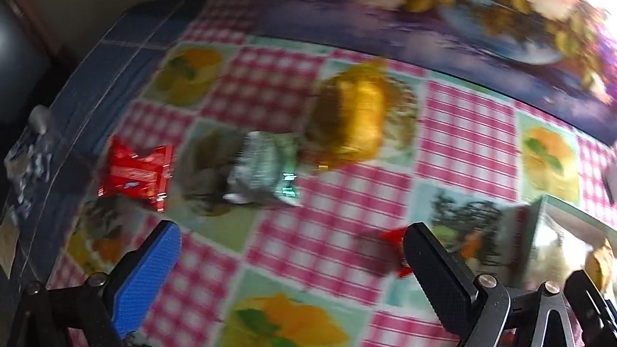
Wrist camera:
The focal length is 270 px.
- width of the silver-green packet near column 263, row 171 in scene: 57 mm
- distance from camera to the yellow packet near column 350, row 116: 220 mm
- the red packet near column 135, row 171 depth estimate: 243 mm
